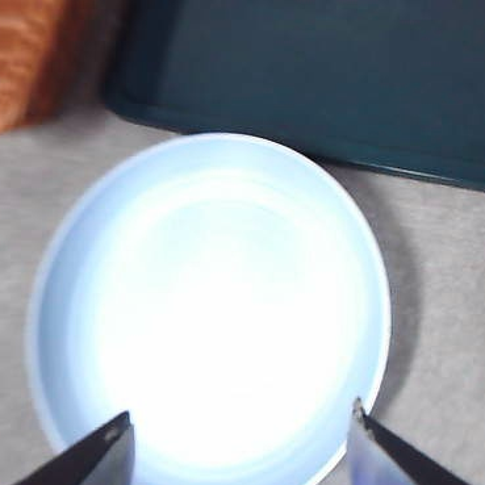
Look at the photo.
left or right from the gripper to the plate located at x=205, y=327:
Left.
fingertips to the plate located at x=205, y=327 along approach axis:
0.194 m.
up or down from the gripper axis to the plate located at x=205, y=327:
Down.
